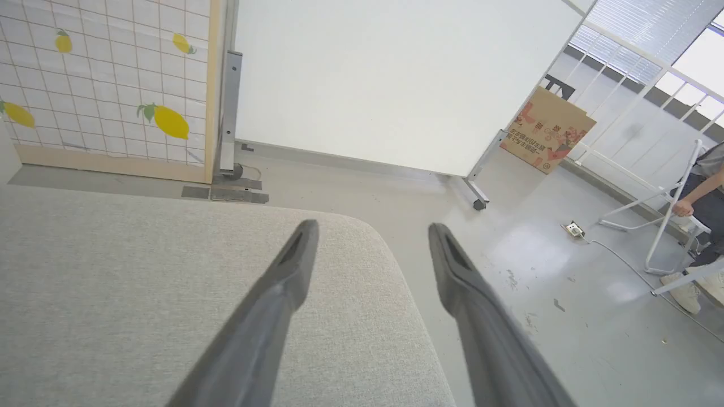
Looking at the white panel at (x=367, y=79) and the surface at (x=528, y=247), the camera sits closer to the white panel at (x=367, y=79).
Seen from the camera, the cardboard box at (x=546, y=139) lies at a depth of 1958 mm.
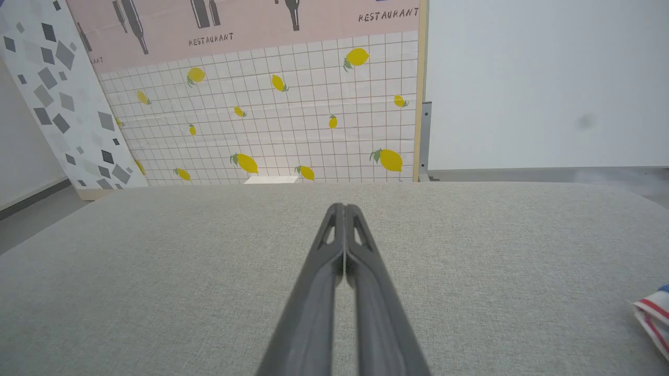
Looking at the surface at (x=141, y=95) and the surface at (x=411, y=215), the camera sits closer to the surface at (x=411, y=215).
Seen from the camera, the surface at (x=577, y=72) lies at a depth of 875 mm.
